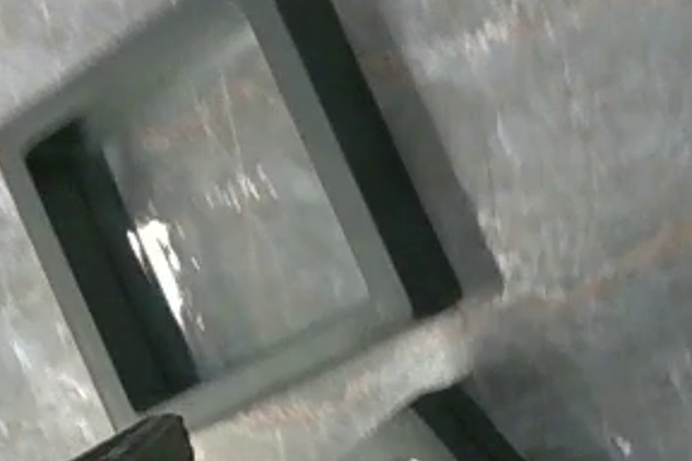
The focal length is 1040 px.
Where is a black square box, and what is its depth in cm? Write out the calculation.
Location: (200, 166)
Opposite edges: (138, 27), (297, 380)
Span in the image = sqrt((297 - 138)**2 + (380 - 27)**2) = 387 px
Real span ~ 6.9 cm
Distance = focal length * real span / span in the image = 1040 * 6.9 / 387 = 18.5 cm
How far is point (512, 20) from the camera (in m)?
0.178
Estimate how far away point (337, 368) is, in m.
0.201
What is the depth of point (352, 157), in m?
0.174
